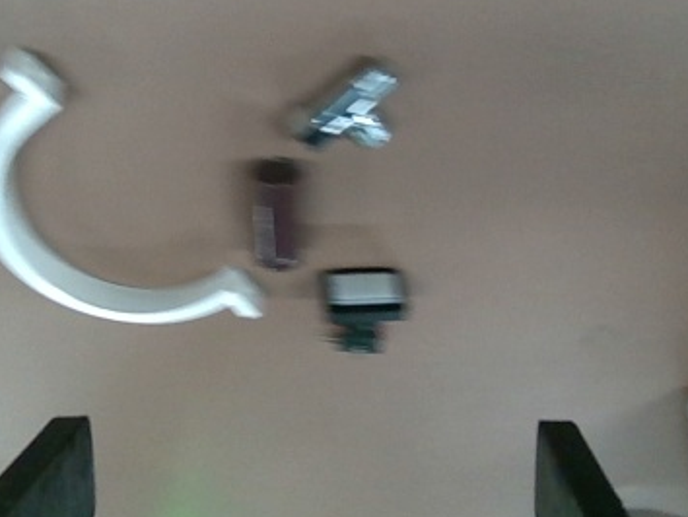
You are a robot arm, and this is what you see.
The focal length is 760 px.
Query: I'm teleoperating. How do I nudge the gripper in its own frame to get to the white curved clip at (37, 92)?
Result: 152 mm left; 86 mm up; 219 mm forward
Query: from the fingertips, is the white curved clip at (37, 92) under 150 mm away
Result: no
